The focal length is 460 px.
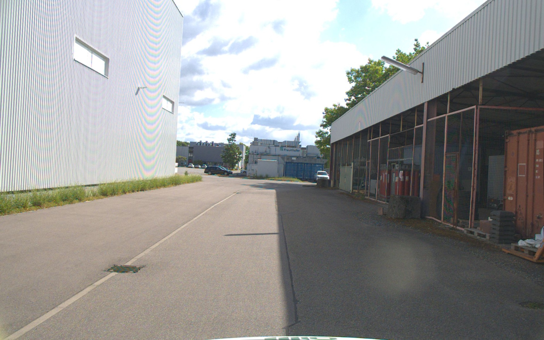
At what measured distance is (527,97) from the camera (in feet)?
64.6

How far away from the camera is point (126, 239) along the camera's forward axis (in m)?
9.69

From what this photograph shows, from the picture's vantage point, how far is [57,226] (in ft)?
34.5

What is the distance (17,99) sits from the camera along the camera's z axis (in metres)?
16.2

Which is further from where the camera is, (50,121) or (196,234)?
(50,121)

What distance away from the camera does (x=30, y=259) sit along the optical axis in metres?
7.27

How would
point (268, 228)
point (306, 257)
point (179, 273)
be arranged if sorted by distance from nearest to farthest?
1. point (179, 273)
2. point (306, 257)
3. point (268, 228)

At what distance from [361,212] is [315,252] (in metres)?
8.99

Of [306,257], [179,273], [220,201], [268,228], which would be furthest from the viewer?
[220,201]

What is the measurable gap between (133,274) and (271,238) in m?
3.97

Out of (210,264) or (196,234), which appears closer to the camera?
(210,264)

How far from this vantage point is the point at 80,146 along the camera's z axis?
21482 mm

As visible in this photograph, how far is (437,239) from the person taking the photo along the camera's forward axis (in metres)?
10.7

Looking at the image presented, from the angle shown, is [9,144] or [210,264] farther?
[9,144]

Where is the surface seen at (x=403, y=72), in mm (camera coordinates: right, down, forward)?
(5250, -3727, 18879)

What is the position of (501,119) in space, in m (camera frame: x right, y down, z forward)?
(13.57, -2.76, 27.63)

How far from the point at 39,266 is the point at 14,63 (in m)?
11.5

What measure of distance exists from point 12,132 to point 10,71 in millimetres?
2002

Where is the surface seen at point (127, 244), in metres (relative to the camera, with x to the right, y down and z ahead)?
(-2.97, 1.48, 9.13)

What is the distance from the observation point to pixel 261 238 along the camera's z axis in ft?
33.8

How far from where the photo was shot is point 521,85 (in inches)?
746

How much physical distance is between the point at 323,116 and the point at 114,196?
1444 inches

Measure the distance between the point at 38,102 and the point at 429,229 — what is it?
14778 mm
